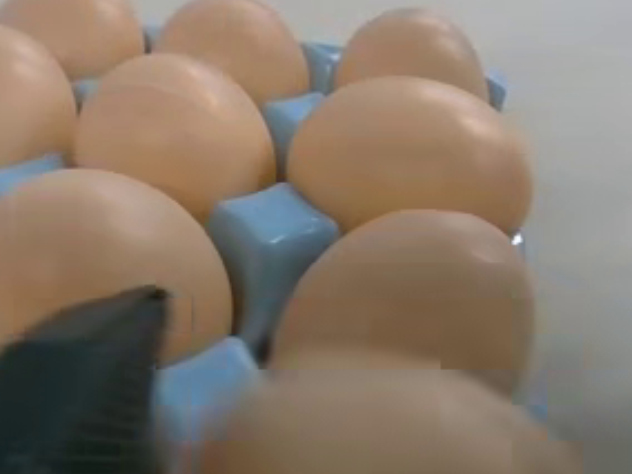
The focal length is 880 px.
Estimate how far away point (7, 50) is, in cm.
19.0
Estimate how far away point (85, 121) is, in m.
0.18
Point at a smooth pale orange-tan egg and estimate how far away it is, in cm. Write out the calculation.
Location: (170, 123)
Endpoints: (95, 92), (275, 174)
Size in pixels = √((275 − 95)² + (174 − 92)²) = 198 px
Actual size ≈ 4.0 cm
Depth = focal length × actual size / size in pixels = 880 × 4.0 / 198 = 17.8 cm
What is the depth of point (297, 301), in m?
0.15
